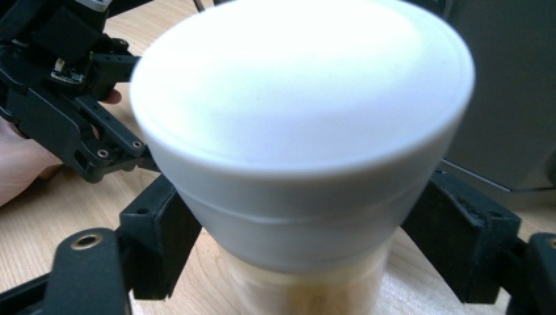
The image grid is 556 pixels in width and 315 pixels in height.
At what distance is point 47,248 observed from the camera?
151mm

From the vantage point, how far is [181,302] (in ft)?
0.416

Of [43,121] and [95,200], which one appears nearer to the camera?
[43,121]

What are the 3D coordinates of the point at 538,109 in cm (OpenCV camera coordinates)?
(9.0, -1.6, 9.8)

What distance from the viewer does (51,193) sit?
0.176m

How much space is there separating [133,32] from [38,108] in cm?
26.0

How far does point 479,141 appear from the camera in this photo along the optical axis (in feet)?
0.394

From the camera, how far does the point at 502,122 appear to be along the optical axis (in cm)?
10.9

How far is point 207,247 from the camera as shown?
0.468 feet

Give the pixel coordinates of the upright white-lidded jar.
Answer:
(302, 151)

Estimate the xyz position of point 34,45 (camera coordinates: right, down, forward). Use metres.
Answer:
(-0.110, -0.051, 0.129)

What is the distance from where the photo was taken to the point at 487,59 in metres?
0.100

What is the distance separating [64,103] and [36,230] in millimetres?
78

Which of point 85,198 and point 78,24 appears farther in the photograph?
point 85,198

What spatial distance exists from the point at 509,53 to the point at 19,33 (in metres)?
0.189

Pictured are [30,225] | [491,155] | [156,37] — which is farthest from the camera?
[156,37]

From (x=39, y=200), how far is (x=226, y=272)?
13.0 centimetres

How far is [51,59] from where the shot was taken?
13.5 centimetres
